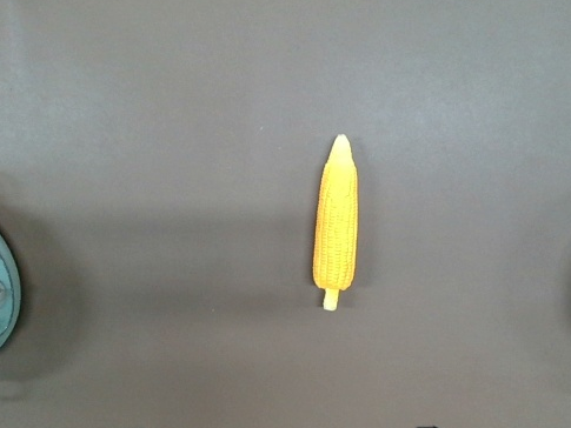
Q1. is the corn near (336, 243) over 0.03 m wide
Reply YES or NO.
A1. YES

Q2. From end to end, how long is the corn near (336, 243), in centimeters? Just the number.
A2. 21

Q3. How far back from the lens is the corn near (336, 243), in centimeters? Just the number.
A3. 53

